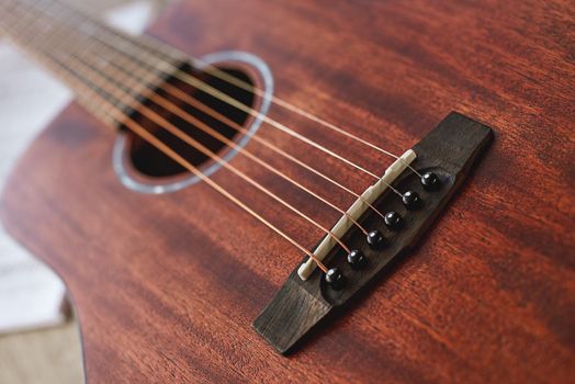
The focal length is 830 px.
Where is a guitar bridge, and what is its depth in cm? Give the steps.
Location: (390, 230)
Endpoints: (267, 340), (477, 123)
Size in the image = √((477 - 267)² + (340 - 123)²) = 302 px
Real size ≈ 15.5 cm
Distance = focal length × real size / size in the image = 830 × 15.5 / 302 = 42.6 cm
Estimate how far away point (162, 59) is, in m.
0.583
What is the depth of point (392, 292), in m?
0.413
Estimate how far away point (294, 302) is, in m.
0.426
